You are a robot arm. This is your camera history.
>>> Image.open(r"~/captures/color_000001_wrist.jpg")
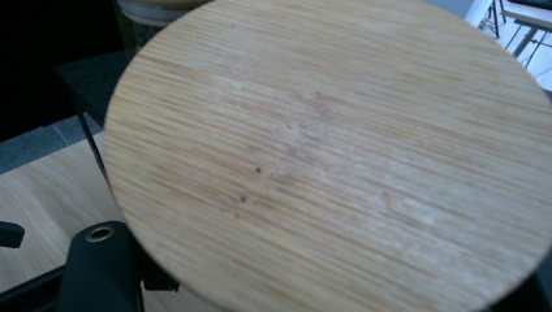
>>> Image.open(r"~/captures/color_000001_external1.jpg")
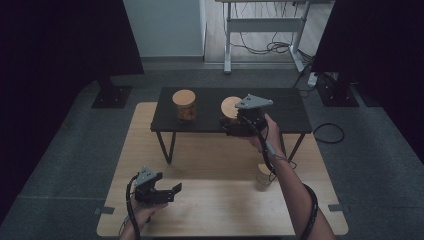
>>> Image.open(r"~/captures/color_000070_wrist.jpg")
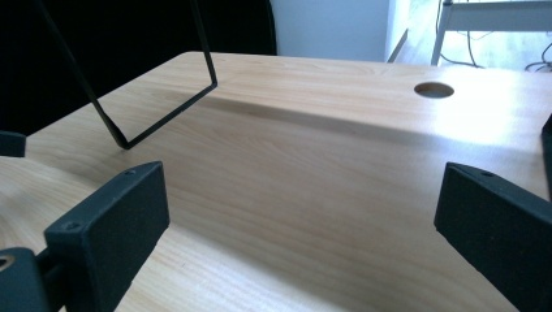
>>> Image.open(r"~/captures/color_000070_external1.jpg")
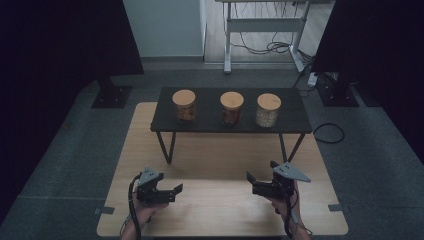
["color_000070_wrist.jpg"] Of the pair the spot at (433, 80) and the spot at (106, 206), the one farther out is the spot at (433, 80).
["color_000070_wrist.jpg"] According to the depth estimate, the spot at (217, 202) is 0.226 metres from the camera.
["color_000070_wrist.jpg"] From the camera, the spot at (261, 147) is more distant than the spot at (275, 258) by 0.097 metres.
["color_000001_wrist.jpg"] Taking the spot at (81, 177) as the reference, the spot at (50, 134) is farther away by 0.847 metres.
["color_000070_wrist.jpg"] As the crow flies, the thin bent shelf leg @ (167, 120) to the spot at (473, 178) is 0.331 metres.
